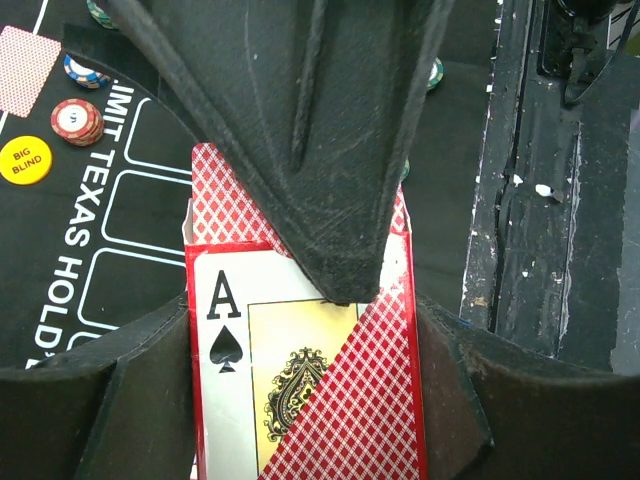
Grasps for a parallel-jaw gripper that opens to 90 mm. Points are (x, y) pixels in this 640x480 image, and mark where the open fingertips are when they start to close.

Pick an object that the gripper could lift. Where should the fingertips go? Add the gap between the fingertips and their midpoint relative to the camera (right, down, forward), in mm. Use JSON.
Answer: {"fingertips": [[58, 148], [106, 103]], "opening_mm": 64, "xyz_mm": [-226, -115, 380]}

